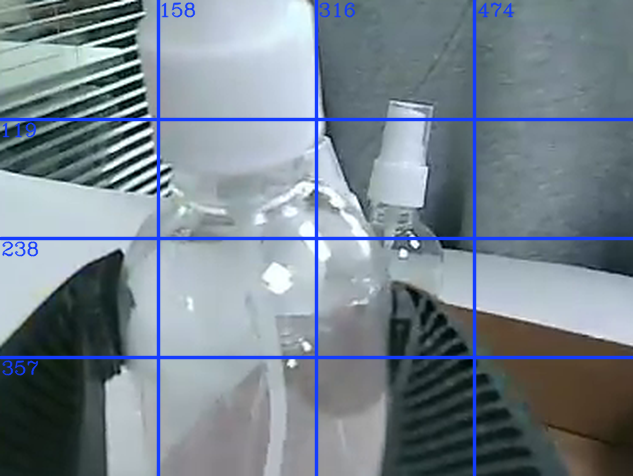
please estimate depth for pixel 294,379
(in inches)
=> roughly 4.5 inches
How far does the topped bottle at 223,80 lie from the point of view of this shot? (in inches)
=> roughly 3.7 inches
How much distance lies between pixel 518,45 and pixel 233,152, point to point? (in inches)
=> roughly 15.0 inches
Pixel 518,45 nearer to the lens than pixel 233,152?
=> no
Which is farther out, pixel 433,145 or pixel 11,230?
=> pixel 11,230
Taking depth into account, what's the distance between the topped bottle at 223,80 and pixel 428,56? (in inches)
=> roughly 15.9 inches
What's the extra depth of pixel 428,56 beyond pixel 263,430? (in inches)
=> roughly 14.1 inches
